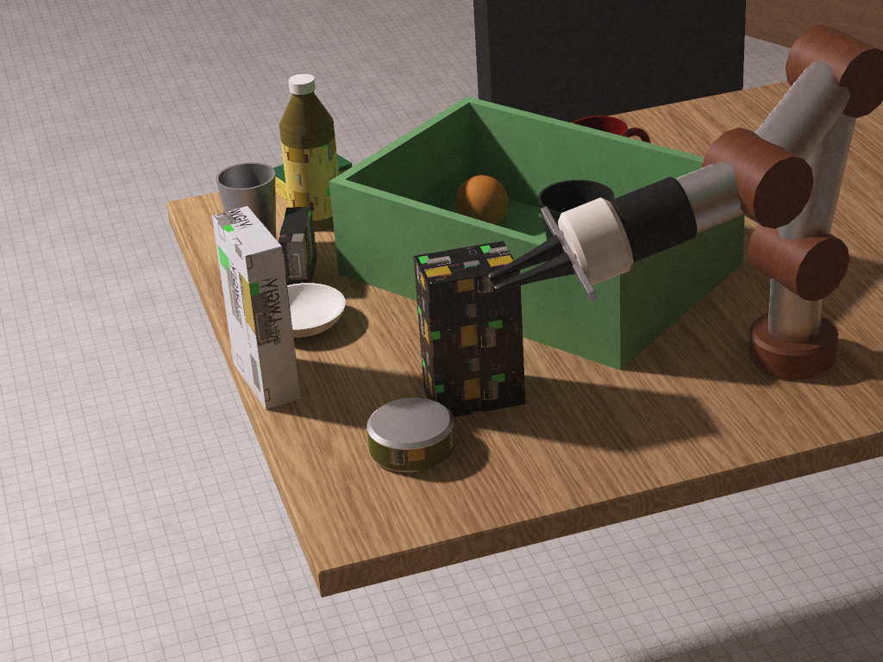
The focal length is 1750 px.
d_depth(the surface at <221, 367>, the bowl at <314, 308>):
4.4 ft
d_depth(the surface at <837, 615>, the surface at <579, 302>):
2.7 ft
sensor-to-box at <298, 245> distance:
6.4 ft
nearer the camera, the surface at <170, 356> or the bottle at <309, 151>:
the bottle at <309, 151>
